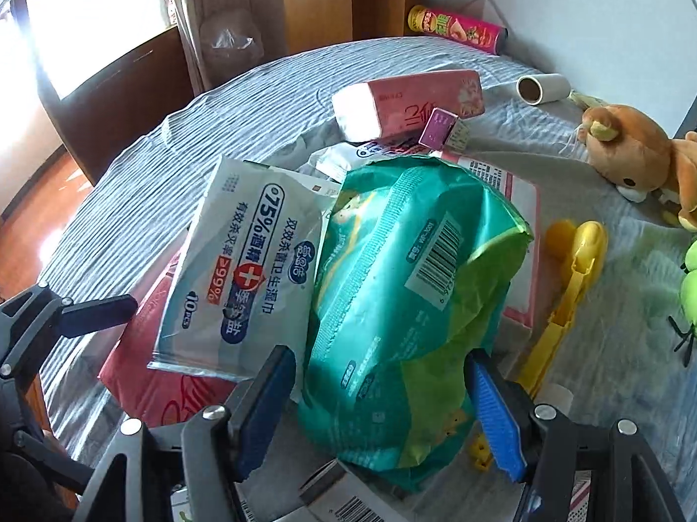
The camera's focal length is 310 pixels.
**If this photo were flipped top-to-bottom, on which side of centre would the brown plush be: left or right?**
right

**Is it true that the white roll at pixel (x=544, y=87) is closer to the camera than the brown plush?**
no

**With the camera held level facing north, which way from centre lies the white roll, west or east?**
east

